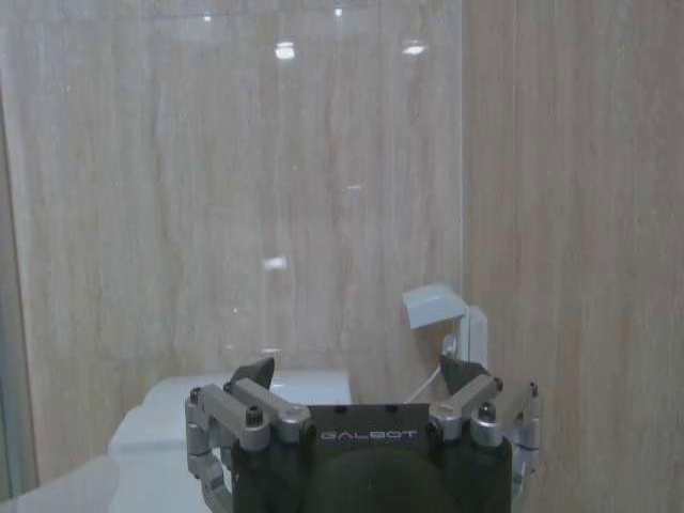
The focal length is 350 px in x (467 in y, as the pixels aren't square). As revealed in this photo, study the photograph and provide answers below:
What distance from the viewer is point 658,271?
0.948 ft

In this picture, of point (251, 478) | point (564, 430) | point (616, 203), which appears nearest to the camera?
point (251, 478)

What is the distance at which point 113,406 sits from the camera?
79.1 centimetres

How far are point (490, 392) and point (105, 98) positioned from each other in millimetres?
898

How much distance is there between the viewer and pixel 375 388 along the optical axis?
77.3cm

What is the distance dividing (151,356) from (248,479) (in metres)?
0.787

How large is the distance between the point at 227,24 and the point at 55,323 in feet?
2.088

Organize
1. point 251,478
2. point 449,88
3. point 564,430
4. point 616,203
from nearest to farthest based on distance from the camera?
point 251,478 < point 616,203 < point 564,430 < point 449,88

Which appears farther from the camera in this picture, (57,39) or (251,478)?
(57,39)

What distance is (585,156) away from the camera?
376mm

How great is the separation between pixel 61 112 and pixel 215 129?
34.8 centimetres

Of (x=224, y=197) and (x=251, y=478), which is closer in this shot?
(x=251, y=478)

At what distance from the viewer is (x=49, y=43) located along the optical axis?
29.79 inches

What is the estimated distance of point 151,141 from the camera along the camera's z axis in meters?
0.756

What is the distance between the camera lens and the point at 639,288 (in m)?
0.307

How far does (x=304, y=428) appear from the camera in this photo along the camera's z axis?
5.22 inches

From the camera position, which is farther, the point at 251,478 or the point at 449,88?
the point at 449,88

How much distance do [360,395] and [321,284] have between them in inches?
8.14

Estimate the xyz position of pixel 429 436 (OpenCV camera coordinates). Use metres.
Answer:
(0.032, 0.051, 0.135)

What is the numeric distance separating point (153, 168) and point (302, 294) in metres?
0.388

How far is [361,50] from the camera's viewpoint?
0.733 m

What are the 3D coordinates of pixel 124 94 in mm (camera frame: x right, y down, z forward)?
(-485, -274, 753)

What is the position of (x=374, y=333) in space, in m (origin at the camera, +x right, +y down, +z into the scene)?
(0.061, 0.118, 0.770)
